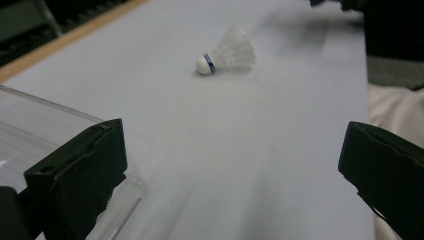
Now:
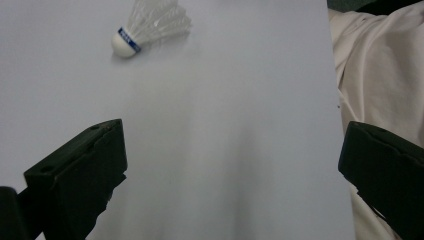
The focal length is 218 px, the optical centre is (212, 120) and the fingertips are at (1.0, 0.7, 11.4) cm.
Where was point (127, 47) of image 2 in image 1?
[207, 66]
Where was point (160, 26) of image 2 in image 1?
[233, 57]
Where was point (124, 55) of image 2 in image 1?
[202, 72]
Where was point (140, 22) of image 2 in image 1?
[219, 51]
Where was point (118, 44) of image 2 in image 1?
[201, 63]
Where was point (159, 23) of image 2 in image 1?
[233, 54]
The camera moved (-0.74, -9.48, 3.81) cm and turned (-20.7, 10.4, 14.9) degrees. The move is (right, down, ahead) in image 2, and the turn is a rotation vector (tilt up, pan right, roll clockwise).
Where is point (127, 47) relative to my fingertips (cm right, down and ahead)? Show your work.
In image 1: (207, 66)
Lens distortion: small
Corrected for the turn = (207, 66) rotated by (20.7, -10.4, -14.9) degrees = (134, -23)
Shift in y = -23 − 47 = -70 px
Pixels from centre = -23 − 120 = -143 px
Depth = (focal length × move down − pixels from centre × move ahead) / shift = (218 × (-9.48) − (-143) × 3.81) / (-70) = (-2066.64 − (-544.83)) / (-70) = -1521.81 / (-70) = 21.7 cm
Right of the camera = (x − centre x) × depth / focal length = (127 − 212) × 21.7 / 218 = -8.5 cm
Down from the camera = (y − centre y) × depth / focal length = (47 − 120) × 21.7 / 218 = -7.3 cm
Offset = (right, down, depth) − fingertips = (-8.5, -7.3, 21.7) − (1.0, 0.7, 11.4) = (-9.5, -8.0, 10.3) cm
Between the fingers? no
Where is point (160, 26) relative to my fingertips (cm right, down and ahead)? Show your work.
In image 1: (233, 57)
Lens distortion: small
Corrected for the turn = (233, 57) rotated by (20.7, -10.4, -14.9) degrees = (161, -42)
Shift in y = -42 − 26 = -68 px
Pixels from centre = -42 − 120 = -162 px
Depth = (focal length × move down − pixels from centre × move ahead) / shift = (218 × (-9.48) − (-162) × 3.81) / (-68) = (-2066.64 − (-617.22)) / (-68) = -1449.42 / (-68) = 21.3 cm
Right of the camera = (x − centre x) × depth / focal length = (160 − 212) × 21.3 / 218 = -5.1 cm
Down from the camera = (y − centre y) × depth / focal length = (26 − 120) × 21.3 / 218 = -9.2 cm
Offset = (right, down, depth) − fingertips = (-5.1, -9.2, 21.3) − (1.0, 0.7, 11.4) = (-6.1, -9.9, 9.9) cm
Between the fingers? no
